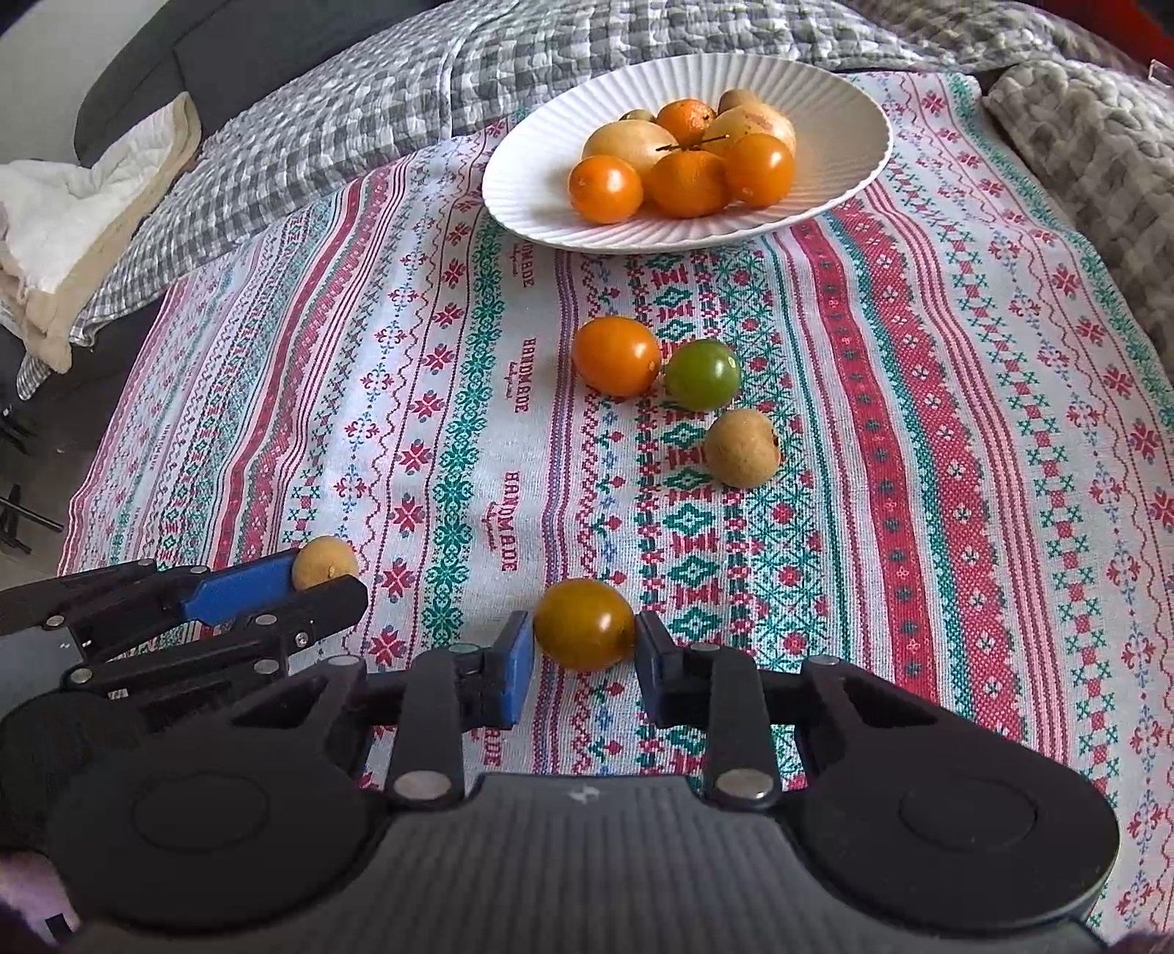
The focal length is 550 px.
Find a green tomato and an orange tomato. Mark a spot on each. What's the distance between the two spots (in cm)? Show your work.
Green tomato: pixel (703, 376), depth ≈ 18.3 cm
Orange tomato: pixel (613, 352), depth ≈ 19.6 cm
Difference in the image plane ≈ 3.2 cm
Depth difference = 19.6 - 18.3 = 1.3 cm
Total distance = √(difference in the image plane² + depth difference²) = √(3.2² + 1.3²) = 3.5 cm
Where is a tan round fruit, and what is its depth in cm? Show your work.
Location: (743, 455)
Edge pixels: (733, 409), (749, 488)
Size in the image = √((749 - 733)² + (488 - 409)²) = 81 px
Actual size ≈ 2.5 cm
Depth = focal length × actual size / size in the image = 550 × 2.5 / 81 = 17.0 cm
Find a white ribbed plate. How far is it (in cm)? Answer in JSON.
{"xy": [841, 130], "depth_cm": 20.3}
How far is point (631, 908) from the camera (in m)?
0.038
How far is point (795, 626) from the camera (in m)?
0.153
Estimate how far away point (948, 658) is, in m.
0.132
